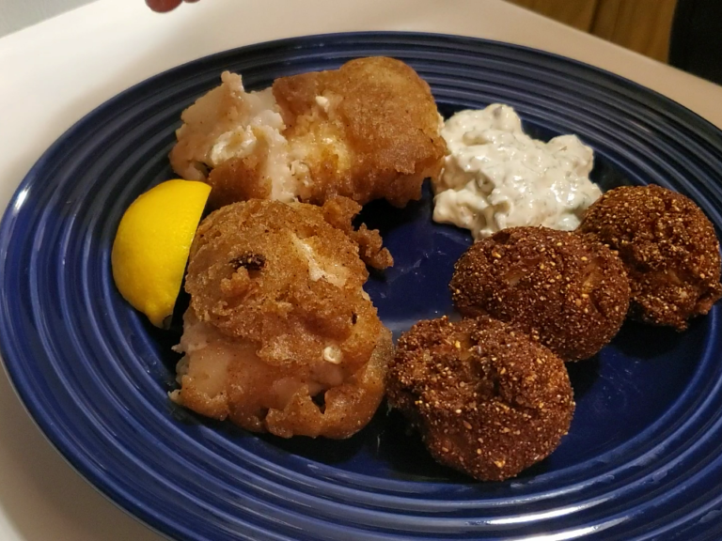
| the fried fish fillet at (316, 136) length estimate (meters) | 0.093 |
| object width the creamy white sauce at (510, 176) (meters) | 0.058 |
| the lemon wedge at (157, 245) to the creamy white sauce at (510, 176) straight line (meters) | 0.133 |
